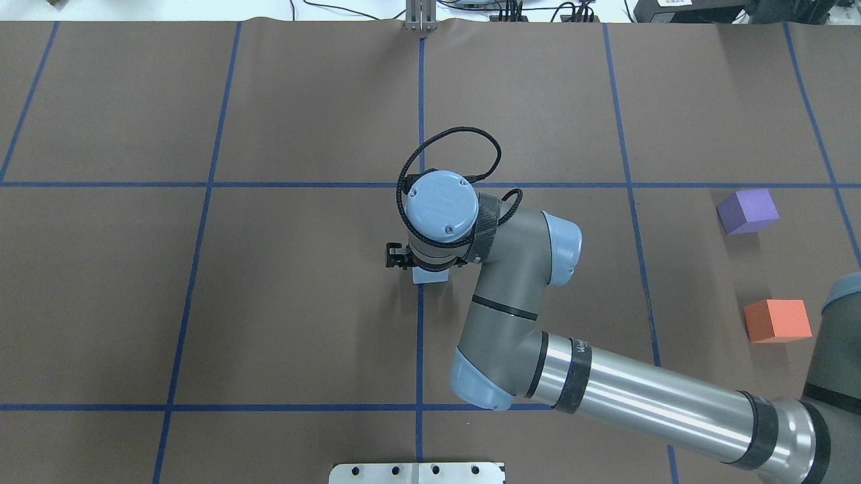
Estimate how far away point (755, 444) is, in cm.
45.9
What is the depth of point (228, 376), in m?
0.768
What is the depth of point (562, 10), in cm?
117.4
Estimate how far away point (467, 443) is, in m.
0.738
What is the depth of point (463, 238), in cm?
48.9
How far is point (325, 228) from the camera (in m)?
0.866
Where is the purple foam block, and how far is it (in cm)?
(744, 210), 82.1 cm
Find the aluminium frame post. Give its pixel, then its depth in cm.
(420, 15), 99.1 cm
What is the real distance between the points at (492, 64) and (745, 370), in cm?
74.5
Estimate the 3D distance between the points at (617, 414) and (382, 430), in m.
0.399
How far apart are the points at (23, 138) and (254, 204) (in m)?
0.484
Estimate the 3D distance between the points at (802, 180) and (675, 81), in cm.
31.0
